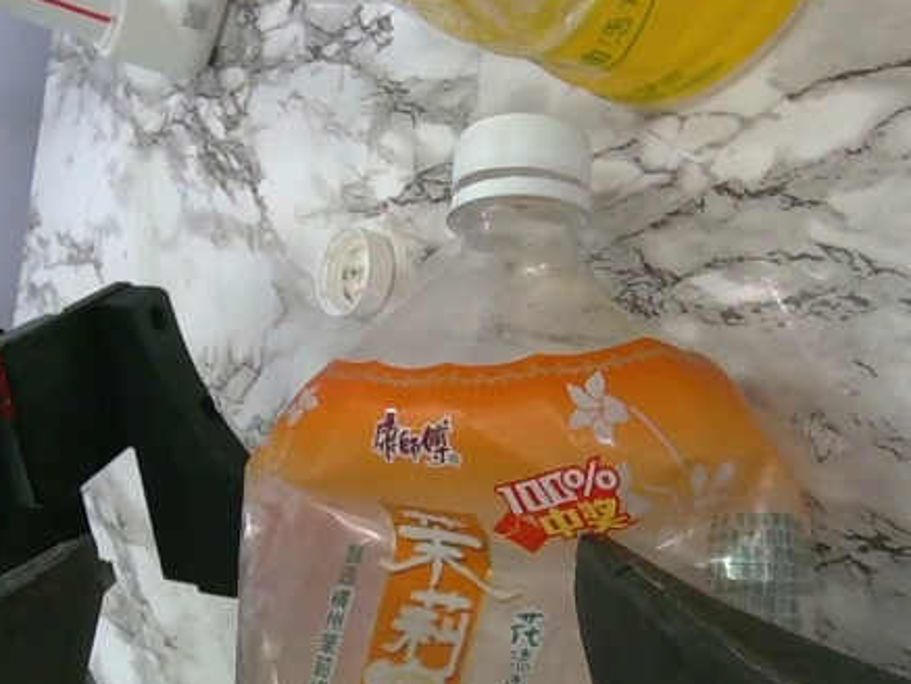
| fingertip approach distance the cap at pixel (515, 153) (centimeters) | 7.1 |
| left or right from the fingertips to the cap at pixel (515, 153) | right |
